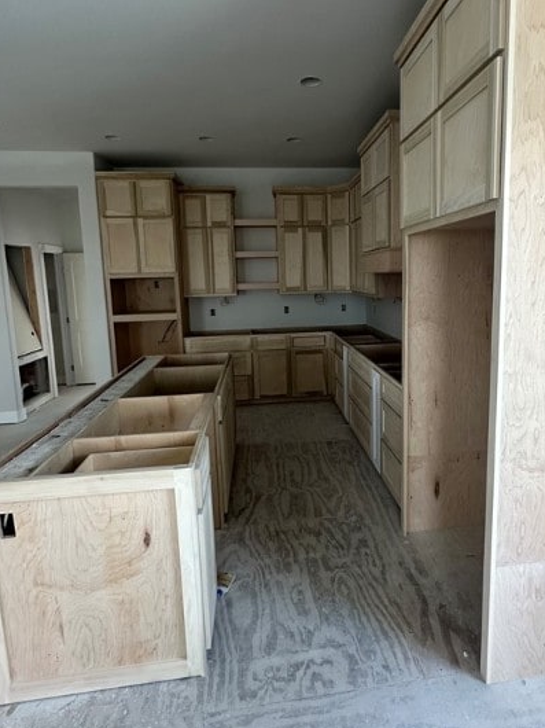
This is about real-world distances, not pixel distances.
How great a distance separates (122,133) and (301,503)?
3.52 meters

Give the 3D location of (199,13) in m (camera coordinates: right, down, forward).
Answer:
(-0.35, -1.71, 2.09)

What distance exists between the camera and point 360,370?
3.75m

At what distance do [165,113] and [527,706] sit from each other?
4.08 metres

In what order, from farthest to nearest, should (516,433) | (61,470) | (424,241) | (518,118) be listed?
(424,241) → (61,470) → (516,433) → (518,118)

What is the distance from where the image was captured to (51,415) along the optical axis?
554 centimetres

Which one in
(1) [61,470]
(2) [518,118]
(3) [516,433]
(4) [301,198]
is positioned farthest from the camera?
(4) [301,198]

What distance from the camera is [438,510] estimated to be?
8.68 feet

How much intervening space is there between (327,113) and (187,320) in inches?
113

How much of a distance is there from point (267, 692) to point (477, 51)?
2381 mm

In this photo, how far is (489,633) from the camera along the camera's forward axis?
5.37 ft

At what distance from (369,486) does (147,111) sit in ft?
10.8

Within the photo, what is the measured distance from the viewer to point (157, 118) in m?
3.62

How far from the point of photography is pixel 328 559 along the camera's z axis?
8.11 feet

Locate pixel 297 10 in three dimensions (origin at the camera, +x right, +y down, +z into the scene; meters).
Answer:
(0.12, -1.70, 2.03)

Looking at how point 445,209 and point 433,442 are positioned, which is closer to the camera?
point 445,209

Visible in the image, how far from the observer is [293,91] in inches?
118

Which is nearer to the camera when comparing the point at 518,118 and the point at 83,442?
the point at 518,118

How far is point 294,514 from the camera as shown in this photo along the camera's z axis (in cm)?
293

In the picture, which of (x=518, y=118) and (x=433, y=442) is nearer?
(x=518, y=118)

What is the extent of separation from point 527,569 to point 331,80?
2.94 meters

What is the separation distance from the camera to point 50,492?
167 cm

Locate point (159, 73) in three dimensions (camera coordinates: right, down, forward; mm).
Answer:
(-700, -1837, 2773)
